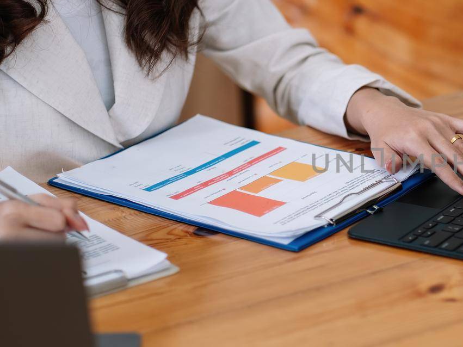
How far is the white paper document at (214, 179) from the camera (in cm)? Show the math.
Edge pixels: (58, 179), (416, 168)
Physical size ≈ 37.8 cm
Size in pixels = √((416 − 58)² + (179 − 168)²) = 358 px
Focal length ≈ 1890 px
Distance = focal length × physical size / size in pixels = 1890 × 37.8 / 358 = 199.6 cm
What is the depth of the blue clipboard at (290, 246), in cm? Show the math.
Edge pixels: (48, 181), (430, 176)
Physical size ≈ 39.0 cm
Size in pixels = √((430 − 48)² + (181 − 176)²) = 382 px
Distance = focal length × physical size / size in pixels = 1890 × 39.0 / 382 = 193.0 cm
